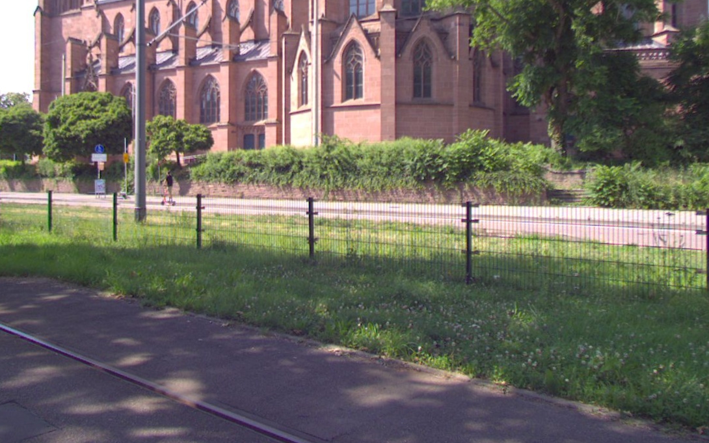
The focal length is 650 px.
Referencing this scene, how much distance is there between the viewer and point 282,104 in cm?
5646

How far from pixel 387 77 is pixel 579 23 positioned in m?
12.9

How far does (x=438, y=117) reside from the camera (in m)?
42.5

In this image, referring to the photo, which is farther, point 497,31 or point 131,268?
point 497,31

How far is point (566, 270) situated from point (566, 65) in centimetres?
2783

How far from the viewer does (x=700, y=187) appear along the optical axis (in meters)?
28.2

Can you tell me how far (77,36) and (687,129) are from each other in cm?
6417

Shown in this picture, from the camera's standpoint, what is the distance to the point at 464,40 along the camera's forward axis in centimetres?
4238

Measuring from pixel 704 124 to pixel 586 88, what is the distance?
22.0ft

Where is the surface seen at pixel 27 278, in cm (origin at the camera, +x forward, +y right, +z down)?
(871, -459, 80)

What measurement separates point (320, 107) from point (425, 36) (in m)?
8.04

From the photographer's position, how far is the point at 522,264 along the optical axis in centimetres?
1082

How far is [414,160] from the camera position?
109 feet

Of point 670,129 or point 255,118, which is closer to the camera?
point 670,129

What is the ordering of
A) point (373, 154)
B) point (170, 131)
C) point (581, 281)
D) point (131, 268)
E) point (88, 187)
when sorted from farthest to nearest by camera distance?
1. point (88, 187)
2. point (170, 131)
3. point (373, 154)
4. point (131, 268)
5. point (581, 281)

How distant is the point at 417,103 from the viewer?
1662 inches

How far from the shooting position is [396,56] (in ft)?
136

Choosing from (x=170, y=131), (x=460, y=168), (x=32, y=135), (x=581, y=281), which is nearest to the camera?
(x=581, y=281)

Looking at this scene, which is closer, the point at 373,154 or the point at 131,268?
the point at 131,268

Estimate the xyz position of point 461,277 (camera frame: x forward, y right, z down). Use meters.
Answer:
(8.96, 1.38, 0.71)

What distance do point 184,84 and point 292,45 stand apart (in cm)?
1678

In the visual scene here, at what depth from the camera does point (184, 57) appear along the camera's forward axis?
59.1m

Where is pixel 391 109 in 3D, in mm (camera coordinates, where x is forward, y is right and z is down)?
(41380, 2302, -6895)
